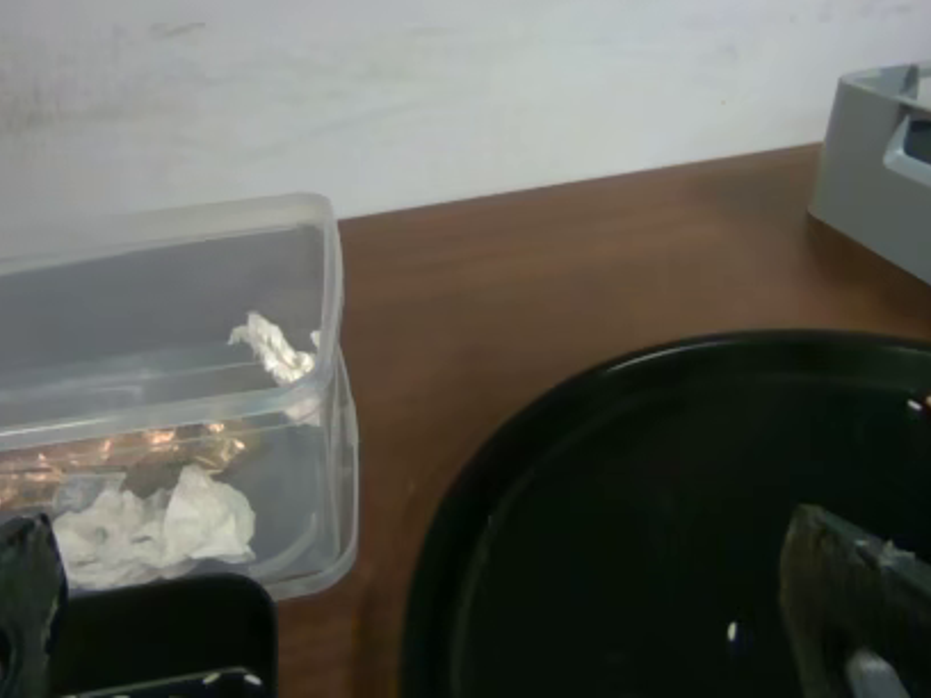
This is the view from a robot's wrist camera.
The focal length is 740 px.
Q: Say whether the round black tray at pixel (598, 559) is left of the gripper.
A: no
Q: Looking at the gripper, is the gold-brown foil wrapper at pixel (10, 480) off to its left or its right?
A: left
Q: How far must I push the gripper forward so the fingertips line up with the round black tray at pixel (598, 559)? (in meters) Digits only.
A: 0.151
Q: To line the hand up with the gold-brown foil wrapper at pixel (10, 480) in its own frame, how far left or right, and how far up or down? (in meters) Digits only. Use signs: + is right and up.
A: (-0.184, -0.147)
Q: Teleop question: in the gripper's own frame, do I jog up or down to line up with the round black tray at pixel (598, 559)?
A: down
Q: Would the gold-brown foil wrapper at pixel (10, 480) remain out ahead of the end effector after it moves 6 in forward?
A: yes
